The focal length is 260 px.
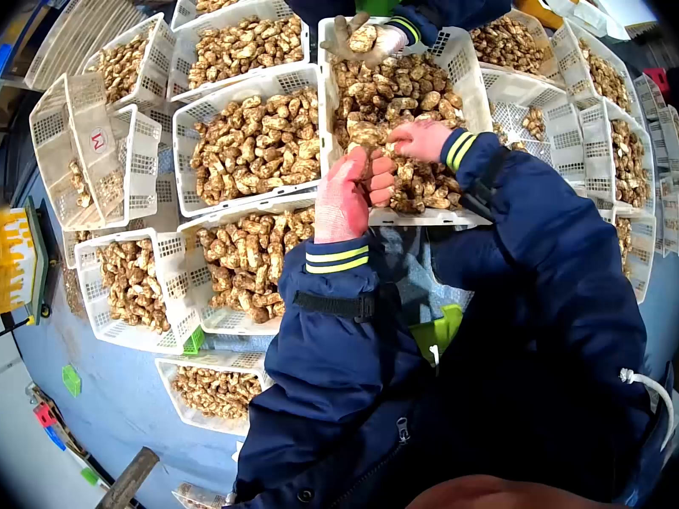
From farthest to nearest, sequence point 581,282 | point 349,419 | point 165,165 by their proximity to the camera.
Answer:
1. point 165,165
2. point 349,419
3. point 581,282

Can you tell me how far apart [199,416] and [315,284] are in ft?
3.328

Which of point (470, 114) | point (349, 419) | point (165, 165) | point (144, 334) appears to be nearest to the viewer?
point (349, 419)

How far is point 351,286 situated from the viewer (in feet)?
0.874

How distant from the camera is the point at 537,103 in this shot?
63.9cm

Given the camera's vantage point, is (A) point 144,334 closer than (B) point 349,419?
No

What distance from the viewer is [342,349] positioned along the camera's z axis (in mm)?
264

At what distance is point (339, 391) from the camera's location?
0.890 ft

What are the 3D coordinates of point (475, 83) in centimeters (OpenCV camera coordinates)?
(29.1, -36.1, 40.9)

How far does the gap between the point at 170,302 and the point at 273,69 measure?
2.232ft

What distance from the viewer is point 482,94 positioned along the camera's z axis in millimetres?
410

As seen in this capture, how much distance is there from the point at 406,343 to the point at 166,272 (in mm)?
581

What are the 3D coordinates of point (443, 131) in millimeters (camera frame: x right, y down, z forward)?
(153, -180, 331)

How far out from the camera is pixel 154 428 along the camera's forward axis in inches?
38.61

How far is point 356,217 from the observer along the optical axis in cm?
28.5

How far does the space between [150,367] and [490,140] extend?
57.36 inches

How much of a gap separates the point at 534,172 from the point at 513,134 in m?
0.682

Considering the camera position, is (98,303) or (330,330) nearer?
(330,330)

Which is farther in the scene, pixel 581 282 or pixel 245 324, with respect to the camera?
pixel 245 324

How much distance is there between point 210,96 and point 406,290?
84.8cm

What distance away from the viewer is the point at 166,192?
29.85 inches

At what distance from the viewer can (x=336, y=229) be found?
272mm

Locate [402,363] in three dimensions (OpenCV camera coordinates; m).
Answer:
(0.100, 0.171, 0.377)
